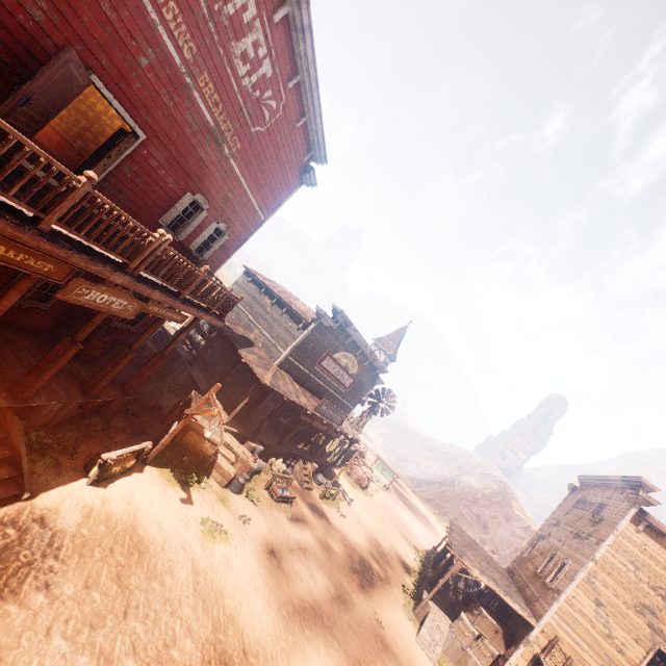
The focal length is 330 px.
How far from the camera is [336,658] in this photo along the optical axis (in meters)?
10.1

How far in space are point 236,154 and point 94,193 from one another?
283 inches

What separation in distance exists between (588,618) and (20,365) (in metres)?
23.6

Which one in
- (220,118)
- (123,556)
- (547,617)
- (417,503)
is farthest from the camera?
(417,503)

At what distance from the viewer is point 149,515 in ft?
29.7

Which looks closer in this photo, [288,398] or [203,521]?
[203,521]

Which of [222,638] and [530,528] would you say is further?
[530,528]

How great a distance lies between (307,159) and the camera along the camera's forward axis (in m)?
14.5

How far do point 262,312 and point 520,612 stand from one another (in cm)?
1993

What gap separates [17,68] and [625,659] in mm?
27046

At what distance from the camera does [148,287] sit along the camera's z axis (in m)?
7.38

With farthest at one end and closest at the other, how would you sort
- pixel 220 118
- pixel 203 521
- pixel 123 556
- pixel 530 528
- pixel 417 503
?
pixel 530 528 > pixel 417 503 > pixel 203 521 > pixel 220 118 > pixel 123 556

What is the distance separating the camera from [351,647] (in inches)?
435

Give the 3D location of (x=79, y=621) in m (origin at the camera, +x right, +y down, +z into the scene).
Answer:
(-4.50, 5.13, 5.91)

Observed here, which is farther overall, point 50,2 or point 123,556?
point 123,556

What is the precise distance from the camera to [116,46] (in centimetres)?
668

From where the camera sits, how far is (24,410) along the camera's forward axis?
7949mm

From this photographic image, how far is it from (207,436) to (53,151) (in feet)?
30.7

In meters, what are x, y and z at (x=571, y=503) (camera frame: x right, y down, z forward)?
(16.30, 11.62, 22.73)

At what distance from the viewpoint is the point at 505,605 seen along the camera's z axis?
19.7 m

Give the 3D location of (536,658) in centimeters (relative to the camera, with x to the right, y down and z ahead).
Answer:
(900, 1439, 1473)

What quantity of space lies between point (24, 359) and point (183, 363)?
9489 millimetres

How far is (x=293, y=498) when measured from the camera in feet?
53.2
